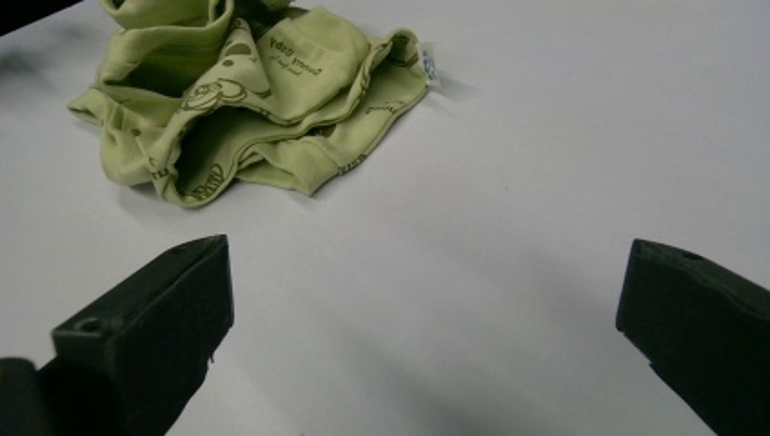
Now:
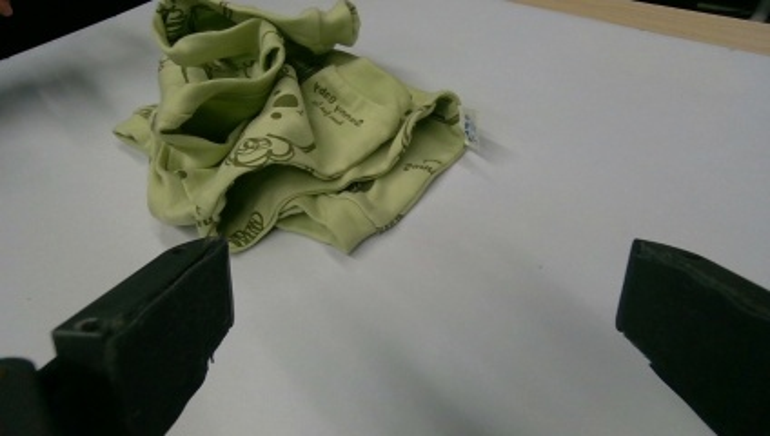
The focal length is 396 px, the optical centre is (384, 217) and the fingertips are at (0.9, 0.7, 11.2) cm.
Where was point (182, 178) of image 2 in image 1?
[135, 136]
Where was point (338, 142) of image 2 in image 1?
[297, 91]
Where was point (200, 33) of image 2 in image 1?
out of view
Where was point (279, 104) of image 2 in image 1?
[230, 52]
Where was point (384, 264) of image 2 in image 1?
[348, 202]
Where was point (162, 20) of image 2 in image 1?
out of view
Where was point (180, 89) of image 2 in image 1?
[122, 38]
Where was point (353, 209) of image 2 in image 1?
[313, 150]
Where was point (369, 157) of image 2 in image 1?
[329, 102]
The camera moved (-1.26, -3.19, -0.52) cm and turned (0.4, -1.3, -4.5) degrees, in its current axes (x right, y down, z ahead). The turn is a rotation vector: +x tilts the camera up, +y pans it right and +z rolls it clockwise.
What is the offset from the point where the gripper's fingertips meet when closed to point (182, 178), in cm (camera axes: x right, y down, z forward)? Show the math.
In image 1: (135, 136)
Lens distortion: small
Corrected for the turn = (135, 136) rotated by (-0.4, 1.3, 4.5) degrees = (155, 121)
Parallax in y = 121 − 178 = -57 px
Pixels from centre = 121 − 217 = -96 px
Depth = (focal length × move down − pixels from centre × move ahead) / parallax = (396 × (-3.19) − (-96) × (-0.52)) / (-57) = (-1263.24 − 49.92) / (-57) = -1313.16 / (-57) = 23.0 cm
Right of the camera = (x − centre x) × depth / focal length = (182 − 384) × 23.0 / 396 = -11.7 cm
Down from the camera = (y − centre y) × depth / focal length = (178 − 217) × 23.0 / 396 = -2.3 cm
From the fingertips = (right, down, depth) − fingertips = (-11.7, -2.3, 23.0) − (0.9, 0.7, 11.2) = (-12.6, -3.0, 11.8) cm
Between the fingers? no
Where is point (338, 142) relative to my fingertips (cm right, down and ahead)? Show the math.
In image 1: (297, 91)
Lens distortion: small
Corrected for the turn = (297, 91) rotated by (-0.4, 1.3, 4.5) degrees = (317, 89)
Parallax in y = 89 − 142 = -53 px
Pixels from centre = 89 − 217 = -128 px
Depth = (focal length × move down − pixels from centre × move ahead) / parallax = (396 × (-3.19) − (-128) × (-0.52)) / (-53) = (-1263.24 − 66.56) / (-53) = -1329.8 / (-53) = 25.1 cm
Right of the camera = (x − centre x) × depth / focal length = (338 − 384) × 25.1 / 396 = -2.9 cm
Down from the camera = (y − centre y) × depth / focal length = (142 − 217) × 25.1 / 396 = -4.8 cm
From the fingertips = (right, down, depth) − fingertips = (-2.9, -4.8, 25.1) − (0.9, 0.7, 11.2) = (-3.8, -5.5, 13.9) cm
Between the fingers? no
